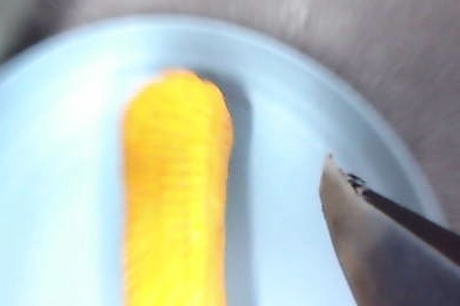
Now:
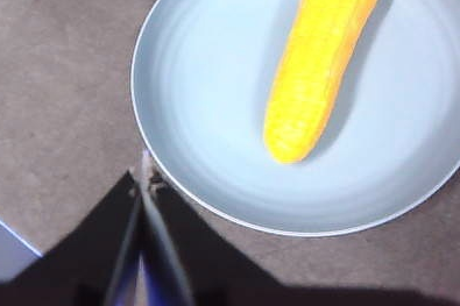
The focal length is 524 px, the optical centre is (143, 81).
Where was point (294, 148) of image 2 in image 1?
out of view
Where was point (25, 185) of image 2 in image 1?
out of view
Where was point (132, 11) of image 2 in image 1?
out of view
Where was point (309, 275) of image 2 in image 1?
out of view
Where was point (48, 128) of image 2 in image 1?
out of view
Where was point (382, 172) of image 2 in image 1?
out of view
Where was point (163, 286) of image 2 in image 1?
on the gripper
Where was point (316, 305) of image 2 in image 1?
on the gripper
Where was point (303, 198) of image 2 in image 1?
out of view
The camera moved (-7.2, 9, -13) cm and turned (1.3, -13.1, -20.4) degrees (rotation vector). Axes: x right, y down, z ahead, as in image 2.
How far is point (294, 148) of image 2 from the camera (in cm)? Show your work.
Match in image 1: out of view, so can't triangulate
Depth ≈ 28.4 cm
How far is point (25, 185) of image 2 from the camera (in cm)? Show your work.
Match in image 1: out of view, so can't triangulate
Depth ≈ 35.2 cm
